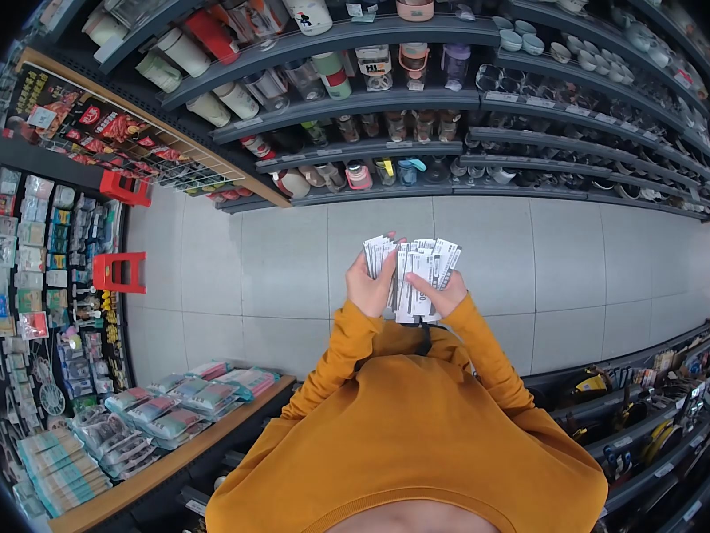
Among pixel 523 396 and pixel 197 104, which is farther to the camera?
pixel 197 104

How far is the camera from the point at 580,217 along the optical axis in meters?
1.260

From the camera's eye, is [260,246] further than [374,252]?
Yes

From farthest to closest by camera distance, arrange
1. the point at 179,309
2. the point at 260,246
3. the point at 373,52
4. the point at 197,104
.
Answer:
the point at 179,309 > the point at 260,246 > the point at 197,104 > the point at 373,52

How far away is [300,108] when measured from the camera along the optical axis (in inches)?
29.20

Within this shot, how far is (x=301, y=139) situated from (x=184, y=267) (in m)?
1.445

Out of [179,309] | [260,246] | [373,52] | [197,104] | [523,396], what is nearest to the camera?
[523,396]

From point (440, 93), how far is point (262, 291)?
1460mm

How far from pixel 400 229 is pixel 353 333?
1.237 m

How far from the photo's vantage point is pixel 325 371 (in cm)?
38.4

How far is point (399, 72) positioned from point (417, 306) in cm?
65.3

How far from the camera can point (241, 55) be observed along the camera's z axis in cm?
46.8

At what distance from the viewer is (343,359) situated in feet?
1.225

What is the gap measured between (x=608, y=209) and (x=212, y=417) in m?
2.515

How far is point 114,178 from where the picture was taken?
60.44 inches

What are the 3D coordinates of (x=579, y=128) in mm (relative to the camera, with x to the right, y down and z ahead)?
(834, -525, 650)

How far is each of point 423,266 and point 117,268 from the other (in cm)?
265.9

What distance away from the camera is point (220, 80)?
548mm

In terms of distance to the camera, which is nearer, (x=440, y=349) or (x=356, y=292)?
(x=356, y=292)

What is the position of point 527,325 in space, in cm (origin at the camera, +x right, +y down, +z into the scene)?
(100.1, 34.1, 132.9)

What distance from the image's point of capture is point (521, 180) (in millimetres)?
1170

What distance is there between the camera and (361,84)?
2.233 feet

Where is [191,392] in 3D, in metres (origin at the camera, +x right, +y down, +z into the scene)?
(-0.738, 0.559, 0.969)
